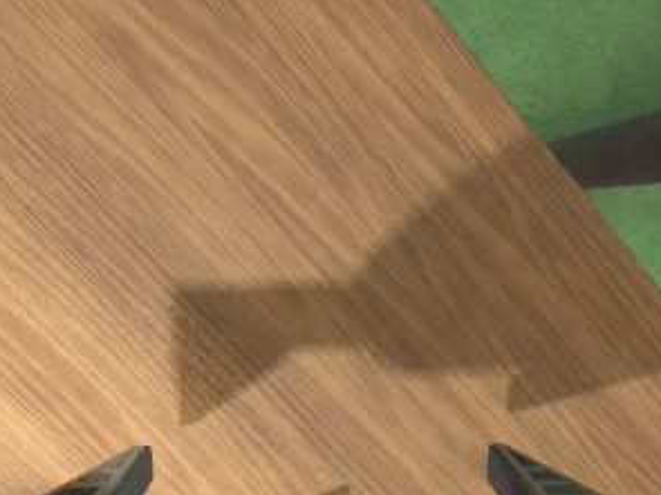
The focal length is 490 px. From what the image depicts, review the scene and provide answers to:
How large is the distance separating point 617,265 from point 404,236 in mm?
81

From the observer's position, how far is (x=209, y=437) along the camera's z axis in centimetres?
17.9

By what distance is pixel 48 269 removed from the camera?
17.1 centimetres

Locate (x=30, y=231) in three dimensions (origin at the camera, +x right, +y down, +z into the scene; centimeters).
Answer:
(-10.6, -0.5, 16.9)

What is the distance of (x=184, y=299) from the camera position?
17.5cm

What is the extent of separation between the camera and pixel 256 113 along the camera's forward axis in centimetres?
17.3

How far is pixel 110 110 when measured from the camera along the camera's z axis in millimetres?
169

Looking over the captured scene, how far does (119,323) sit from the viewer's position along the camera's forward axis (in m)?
0.174

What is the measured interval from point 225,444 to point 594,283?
151mm

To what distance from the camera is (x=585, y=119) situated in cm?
78.9

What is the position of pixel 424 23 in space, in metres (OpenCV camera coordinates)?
(0.031, -0.076, 0.176)

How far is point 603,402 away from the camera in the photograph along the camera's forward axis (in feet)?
0.625

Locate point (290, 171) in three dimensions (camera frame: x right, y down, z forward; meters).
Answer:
(-0.015, -0.026, 0.175)

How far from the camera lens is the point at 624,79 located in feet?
2.182
